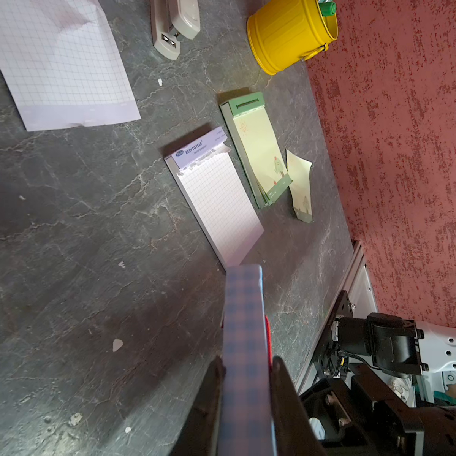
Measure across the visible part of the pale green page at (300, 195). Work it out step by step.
Real size ≈ 11.8 cm
Edge pixels: (299, 157), (301, 220)
Size in the image = √((301 - 299)² + (220 - 157)²) = 63 px
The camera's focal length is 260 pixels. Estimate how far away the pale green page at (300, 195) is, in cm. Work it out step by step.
Distance = focal length × real size / size in the image = 260 × 11.8 / 63 = 48.7 cm
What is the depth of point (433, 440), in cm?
17.2
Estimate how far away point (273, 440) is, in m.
0.06
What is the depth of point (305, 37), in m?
0.39
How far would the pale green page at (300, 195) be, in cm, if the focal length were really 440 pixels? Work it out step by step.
Distance = focal length × real size / size in the image = 440 × 11.8 / 63 = 82.4 cm
